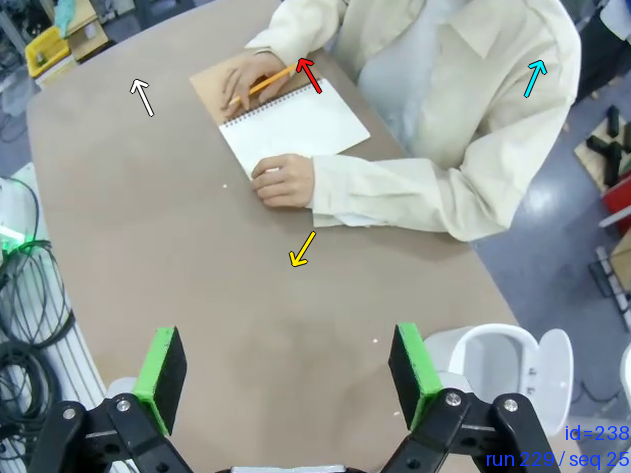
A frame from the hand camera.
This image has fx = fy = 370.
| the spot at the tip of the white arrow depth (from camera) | 0.606 m |
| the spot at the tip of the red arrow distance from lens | 0.598 m |
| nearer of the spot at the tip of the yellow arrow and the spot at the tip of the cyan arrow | the spot at the tip of the cyan arrow |
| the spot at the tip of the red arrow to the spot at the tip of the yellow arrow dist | 0.355 m |
